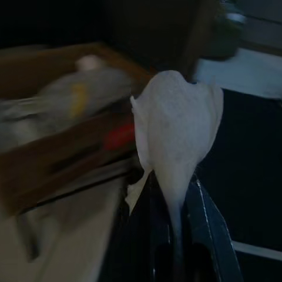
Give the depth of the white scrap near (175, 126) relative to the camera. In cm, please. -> 8.4 centimetres.
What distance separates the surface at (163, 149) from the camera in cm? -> About 8.2 centimetres from the camera.
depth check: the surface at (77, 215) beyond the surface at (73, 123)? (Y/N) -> Y
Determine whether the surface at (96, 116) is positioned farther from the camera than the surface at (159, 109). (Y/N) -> Y
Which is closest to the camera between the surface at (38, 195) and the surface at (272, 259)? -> The nearer one is the surface at (38, 195).
